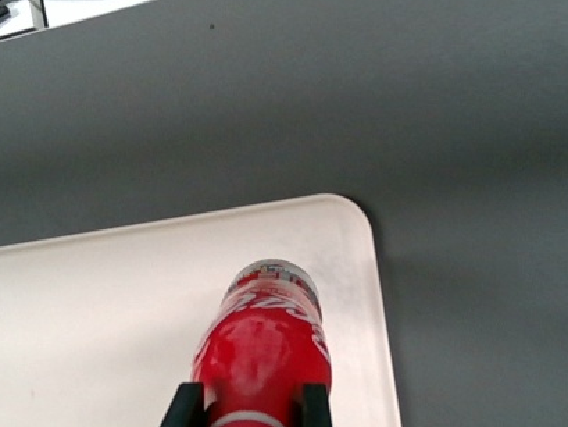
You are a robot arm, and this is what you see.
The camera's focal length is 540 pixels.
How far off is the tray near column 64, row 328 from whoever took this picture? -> 44 cm
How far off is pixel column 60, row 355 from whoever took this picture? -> 44 cm
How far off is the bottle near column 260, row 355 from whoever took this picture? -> 16 cm
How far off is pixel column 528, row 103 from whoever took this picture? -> 40 cm
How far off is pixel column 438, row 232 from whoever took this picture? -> 40 cm
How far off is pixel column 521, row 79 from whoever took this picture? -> 40 cm
